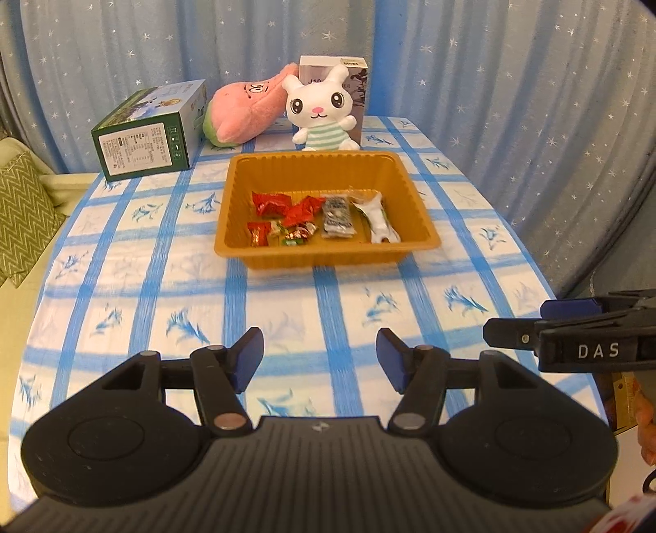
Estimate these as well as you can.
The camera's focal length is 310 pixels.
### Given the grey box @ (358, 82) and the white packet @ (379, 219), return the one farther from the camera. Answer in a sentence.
As for the grey box @ (358, 82) and the white packet @ (379, 219), the farther away is the grey box.

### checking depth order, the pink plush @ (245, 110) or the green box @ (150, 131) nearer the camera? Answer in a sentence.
Comparing how far the pink plush @ (245, 110) and the green box @ (150, 131) are from the camera, the nearer is the green box.

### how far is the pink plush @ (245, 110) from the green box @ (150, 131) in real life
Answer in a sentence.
The 3D distance between the green box @ (150, 131) and the pink plush @ (245, 110) comes to 19.5 centimeters.

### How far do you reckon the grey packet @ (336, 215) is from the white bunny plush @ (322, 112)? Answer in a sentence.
The distance of the grey packet @ (336, 215) from the white bunny plush @ (322, 112) is about 21.0 centimeters.

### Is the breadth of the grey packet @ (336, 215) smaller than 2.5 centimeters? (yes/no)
no

